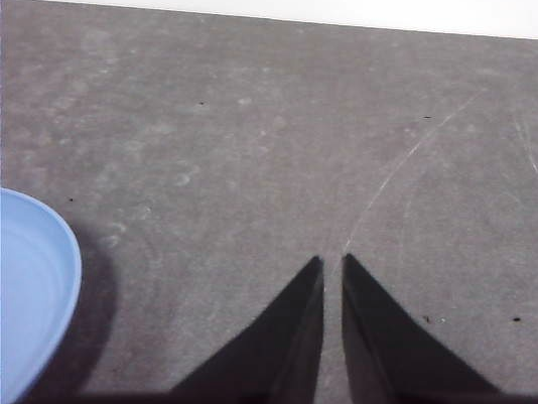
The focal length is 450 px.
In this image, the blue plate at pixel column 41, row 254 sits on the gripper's left.
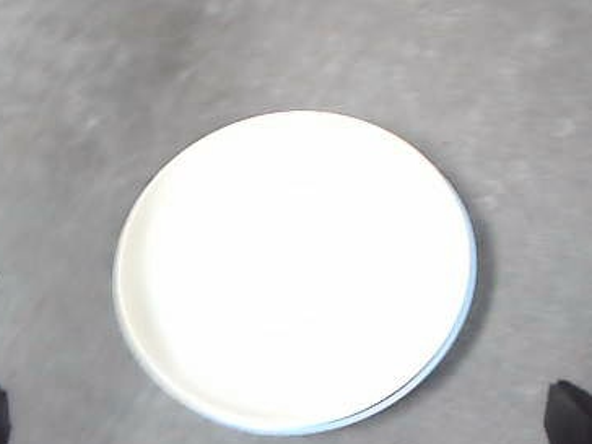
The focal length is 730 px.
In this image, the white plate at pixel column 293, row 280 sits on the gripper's right.
